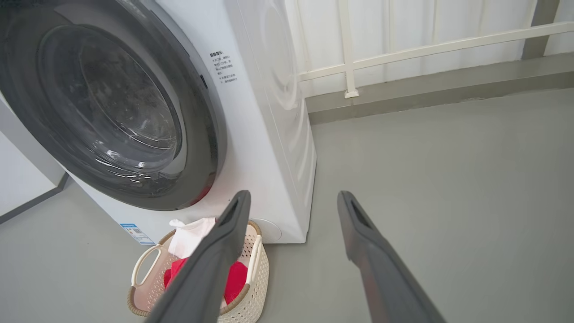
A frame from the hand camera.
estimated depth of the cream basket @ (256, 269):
47 centimetres
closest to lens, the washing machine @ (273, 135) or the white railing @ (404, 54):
the washing machine
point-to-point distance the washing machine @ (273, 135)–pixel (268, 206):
19 centimetres
